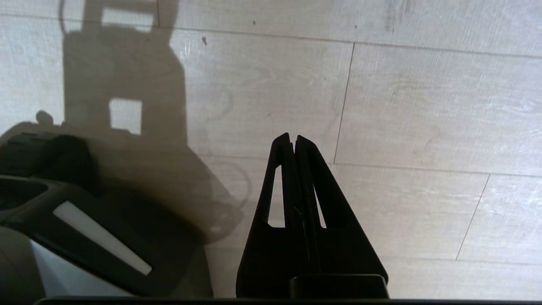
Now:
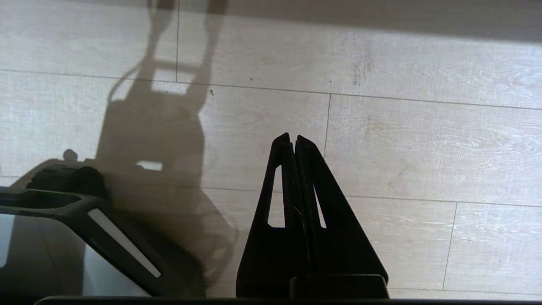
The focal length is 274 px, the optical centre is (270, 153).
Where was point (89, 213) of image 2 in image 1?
[56, 211]
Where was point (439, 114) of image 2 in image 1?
[490, 70]
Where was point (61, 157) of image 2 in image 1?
[34, 120]
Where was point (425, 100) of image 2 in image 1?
[475, 52]
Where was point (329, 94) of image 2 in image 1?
[353, 43]
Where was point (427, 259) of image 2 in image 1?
[444, 232]
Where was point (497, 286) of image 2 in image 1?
[515, 258]
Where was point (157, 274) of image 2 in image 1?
[147, 270]
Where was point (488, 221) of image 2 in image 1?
[521, 194]
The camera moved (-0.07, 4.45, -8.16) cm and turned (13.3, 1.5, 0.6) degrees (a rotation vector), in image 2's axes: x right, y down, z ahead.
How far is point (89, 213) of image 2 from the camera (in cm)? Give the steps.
Match in image 1: (56, 211)
Lens distortion: small
Corrected for the turn = (56, 211) rotated by (-13.3, -1.5, -0.6) degrees = (26, 287)
Shift in y = 287 − 213 = 74 px
Pixels from centre = 287 − 153 = 134 px
Depth = (focal length × move down − pixels from centre × move ahead) ÷ shift = (274 × 4.45 − 134 × (-8.16)) ÷ 74 = (1219.3 − (-1093.44)) ÷ 74 = 2312.74 ÷ 74 = 31.3 cm
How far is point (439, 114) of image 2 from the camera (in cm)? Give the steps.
Match in image 1: (490, 70)
Lens distortion: small
Corrected for the turn = (490, 70) rotated by (-13.3, -1.5, -0.6) degrees = (469, 135)
Shift in x = 469 − 439 = 30 px
Pixels from centre = 469 − 270 = 199 px
Depth = (focal length × move right − pixels from centre × move ahead) ÷ shift = (274 × (-0.07) − 199 × (-8.16)) ÷ 30 = (-19.18 − (-1623.84)) ÷ 30 = 1604.66 ÷ 30 = 53.5 cm
